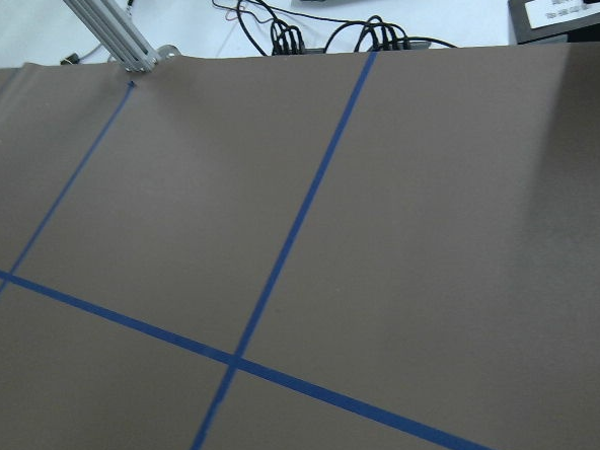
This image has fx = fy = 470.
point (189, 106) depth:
0.566 m
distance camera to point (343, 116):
0.489 m
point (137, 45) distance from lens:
0.609 m
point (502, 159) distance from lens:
0.413 m
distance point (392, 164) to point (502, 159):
0.096 m
